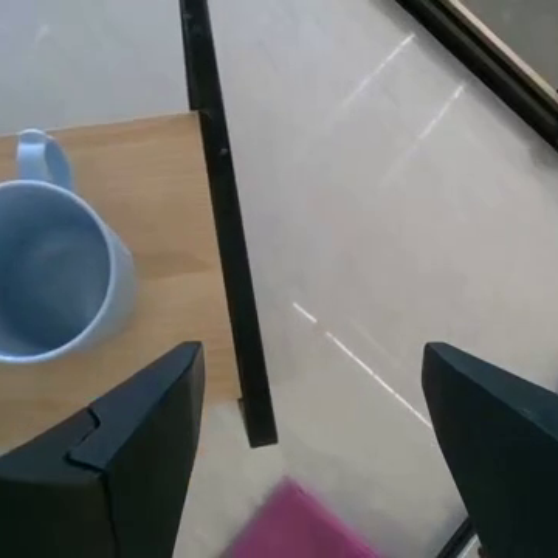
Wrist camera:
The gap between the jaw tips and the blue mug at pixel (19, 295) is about 26.6 cm.
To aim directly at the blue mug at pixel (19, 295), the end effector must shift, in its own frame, down.
